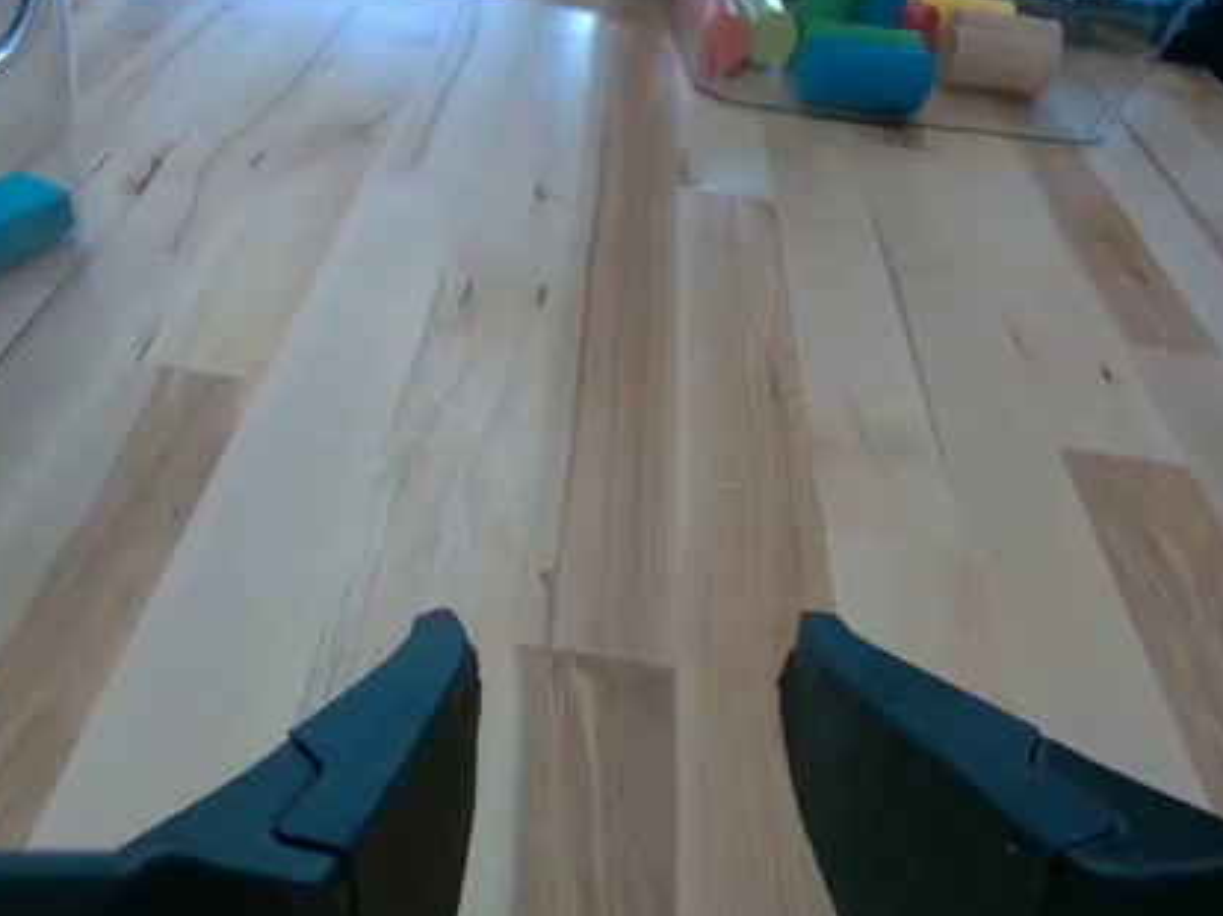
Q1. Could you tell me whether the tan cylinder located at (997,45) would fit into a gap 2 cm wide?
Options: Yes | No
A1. No

